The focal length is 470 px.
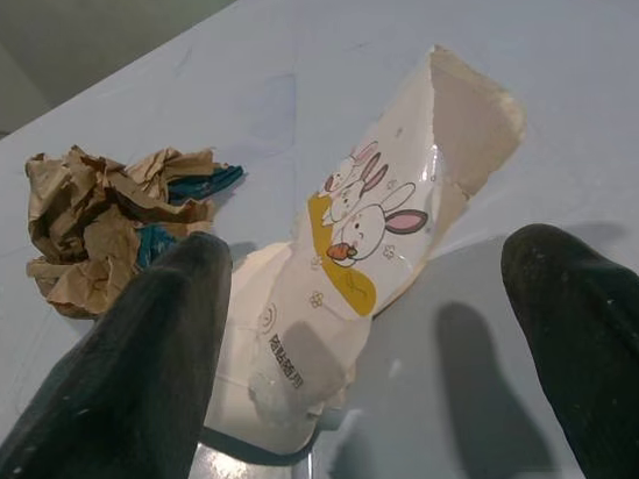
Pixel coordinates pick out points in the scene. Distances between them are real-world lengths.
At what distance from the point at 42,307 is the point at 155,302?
5.30 inches

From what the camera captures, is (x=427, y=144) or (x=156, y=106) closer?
(x=427, y=144)

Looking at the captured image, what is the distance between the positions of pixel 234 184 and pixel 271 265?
0.223 feet

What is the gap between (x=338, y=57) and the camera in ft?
0.924

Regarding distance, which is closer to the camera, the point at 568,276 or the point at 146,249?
the point at 568,276

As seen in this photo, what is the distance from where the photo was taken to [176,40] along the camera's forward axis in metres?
0.419

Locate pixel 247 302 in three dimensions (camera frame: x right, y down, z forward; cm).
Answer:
(-2.2, 1.9, 14.5)

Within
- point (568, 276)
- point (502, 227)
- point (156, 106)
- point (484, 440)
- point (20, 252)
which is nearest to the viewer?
point (568, 276)

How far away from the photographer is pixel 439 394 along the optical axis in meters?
0.114

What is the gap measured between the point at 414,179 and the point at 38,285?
14.2 cm

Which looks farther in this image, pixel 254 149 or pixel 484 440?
pixel 254 149

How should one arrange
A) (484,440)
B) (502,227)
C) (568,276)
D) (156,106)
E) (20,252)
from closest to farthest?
(568,276), (484,440), (502,227), (20,252), (156,106)

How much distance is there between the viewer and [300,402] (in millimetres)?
110

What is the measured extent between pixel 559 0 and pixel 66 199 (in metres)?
0.269

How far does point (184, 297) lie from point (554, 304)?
0.062 m

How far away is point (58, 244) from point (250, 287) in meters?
0.078

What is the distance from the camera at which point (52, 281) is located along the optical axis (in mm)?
167

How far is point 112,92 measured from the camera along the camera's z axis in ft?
1.166

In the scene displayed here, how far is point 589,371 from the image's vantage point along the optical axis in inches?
2.76

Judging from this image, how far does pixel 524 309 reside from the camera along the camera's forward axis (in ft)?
0.307

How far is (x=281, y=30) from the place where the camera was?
0.353m

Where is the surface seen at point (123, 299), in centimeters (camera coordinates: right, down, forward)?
(-2.9, 0.9, 7.1)

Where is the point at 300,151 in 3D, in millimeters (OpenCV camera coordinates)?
(-9, -40, 213)
